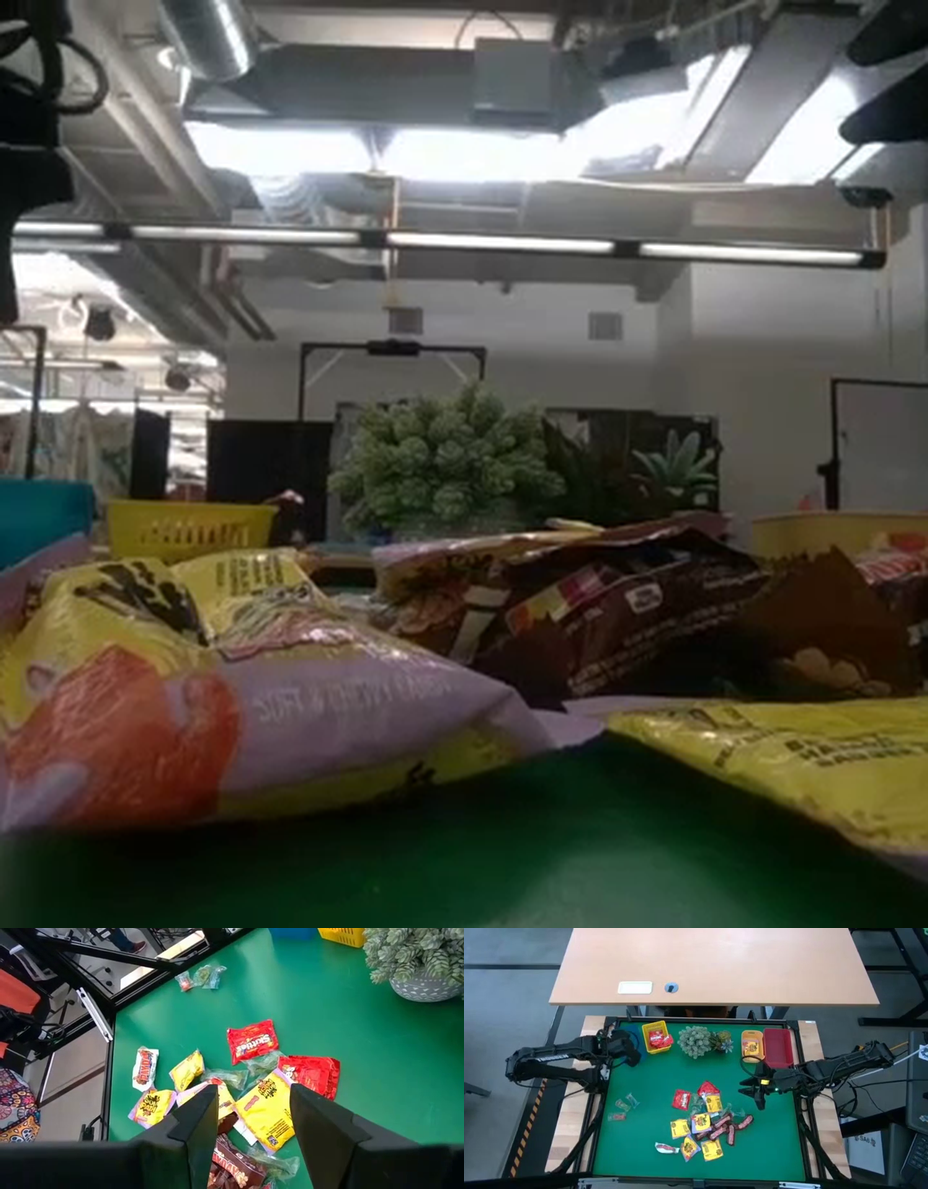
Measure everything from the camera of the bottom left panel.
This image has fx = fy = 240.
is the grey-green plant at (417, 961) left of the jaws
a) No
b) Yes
a

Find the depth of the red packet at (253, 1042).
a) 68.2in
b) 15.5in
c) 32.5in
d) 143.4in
b

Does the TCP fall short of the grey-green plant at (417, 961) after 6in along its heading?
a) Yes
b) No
a

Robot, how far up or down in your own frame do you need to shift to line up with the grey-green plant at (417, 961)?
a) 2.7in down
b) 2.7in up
b

